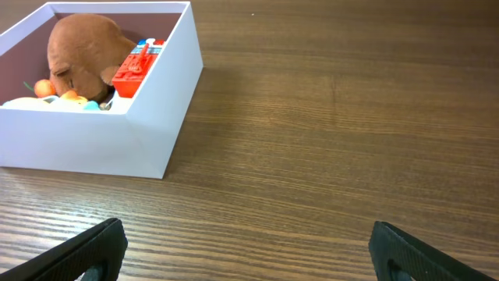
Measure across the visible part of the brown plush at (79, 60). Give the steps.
Real size ~ 10.0 cm
Endpoints: (61, 94), (105, 17)
Size in pixels = sqrt((105 - 61)**2 + (94 - 17)**2) = 89 px
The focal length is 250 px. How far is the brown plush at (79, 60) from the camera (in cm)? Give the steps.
Distance = focal length * real size / size in pixels = 250 * 10.0 / 89 = 28.1 cm
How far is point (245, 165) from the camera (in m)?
0.26
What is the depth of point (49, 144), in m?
0.22
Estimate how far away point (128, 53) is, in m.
0.29
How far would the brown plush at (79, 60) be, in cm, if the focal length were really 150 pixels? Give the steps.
Distance = focal length * real size / size in pixels = 150 * 10.0 / 89 = 16.9 cm
